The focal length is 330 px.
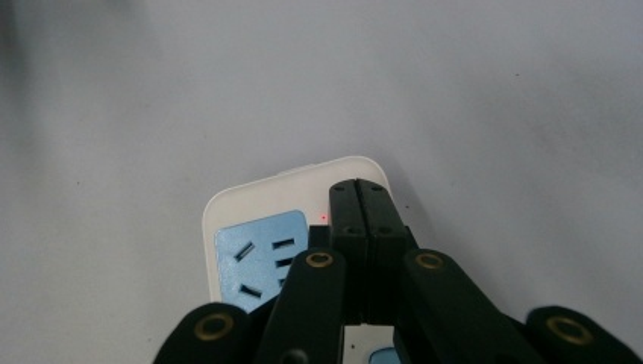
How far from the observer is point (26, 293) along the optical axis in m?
0.16

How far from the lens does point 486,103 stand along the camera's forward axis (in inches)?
5.72

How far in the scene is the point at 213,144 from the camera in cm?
16.4

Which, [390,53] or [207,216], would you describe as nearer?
[207,216]

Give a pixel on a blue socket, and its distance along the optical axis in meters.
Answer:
[258, 257], 0.115 meters

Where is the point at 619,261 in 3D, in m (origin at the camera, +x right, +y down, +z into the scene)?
(0.110, 0.029, 0.121)

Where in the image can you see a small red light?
(323, 217)

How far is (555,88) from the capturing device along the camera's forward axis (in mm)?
142

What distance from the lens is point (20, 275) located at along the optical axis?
0.534 ft

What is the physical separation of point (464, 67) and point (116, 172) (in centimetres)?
18.0

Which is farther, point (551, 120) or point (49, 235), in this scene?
point (49, 235)

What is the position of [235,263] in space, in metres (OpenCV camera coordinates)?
(-0.030, 0.028, 0.115)

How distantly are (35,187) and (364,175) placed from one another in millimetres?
184

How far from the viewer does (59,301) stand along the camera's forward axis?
0.15m

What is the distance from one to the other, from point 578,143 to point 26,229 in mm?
264

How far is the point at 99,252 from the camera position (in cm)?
15.9

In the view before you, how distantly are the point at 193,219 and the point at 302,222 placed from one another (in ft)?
0.22

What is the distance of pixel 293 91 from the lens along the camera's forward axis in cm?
16.4

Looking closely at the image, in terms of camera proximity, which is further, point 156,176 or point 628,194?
point 156,176
